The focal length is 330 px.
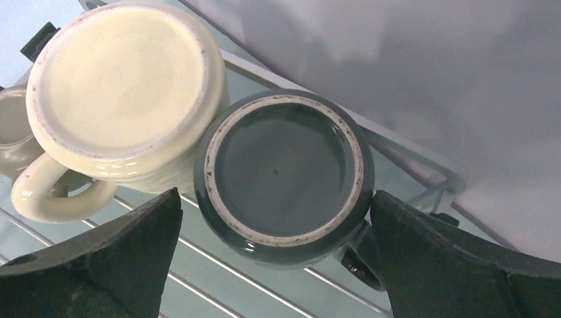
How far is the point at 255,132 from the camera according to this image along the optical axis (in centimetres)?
14.9

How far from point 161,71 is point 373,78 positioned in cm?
14.4

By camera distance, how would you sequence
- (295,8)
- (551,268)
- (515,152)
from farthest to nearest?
(295,8), (515,152), (551,268)

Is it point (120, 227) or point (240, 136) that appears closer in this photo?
point (120, 227)

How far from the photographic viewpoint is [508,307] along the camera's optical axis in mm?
61

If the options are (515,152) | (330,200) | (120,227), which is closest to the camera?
(120,227)

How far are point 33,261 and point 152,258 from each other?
45mm

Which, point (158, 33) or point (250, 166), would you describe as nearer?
point (250, 166)

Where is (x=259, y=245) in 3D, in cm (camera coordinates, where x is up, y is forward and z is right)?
(-3.4, 13.0, -0.8)

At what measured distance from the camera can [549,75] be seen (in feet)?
0.487

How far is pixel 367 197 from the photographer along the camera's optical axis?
0.453 feet

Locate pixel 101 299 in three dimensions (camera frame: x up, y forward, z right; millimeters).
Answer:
(-35, 81, -45)

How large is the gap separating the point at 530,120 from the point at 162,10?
8.02 inches

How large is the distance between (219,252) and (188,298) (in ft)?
0.132

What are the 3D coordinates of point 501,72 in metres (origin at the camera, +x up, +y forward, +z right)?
(0.043, 0.163, 0.110)

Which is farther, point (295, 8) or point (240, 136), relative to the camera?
point (295, 8)

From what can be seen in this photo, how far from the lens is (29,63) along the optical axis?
1.037 ft

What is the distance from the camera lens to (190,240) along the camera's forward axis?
264mm

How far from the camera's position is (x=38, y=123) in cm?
15.7

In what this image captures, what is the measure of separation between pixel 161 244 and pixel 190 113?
0.065 m

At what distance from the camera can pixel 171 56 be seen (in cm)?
16.7

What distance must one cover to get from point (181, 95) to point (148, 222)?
73mm

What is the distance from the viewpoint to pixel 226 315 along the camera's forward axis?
247mm
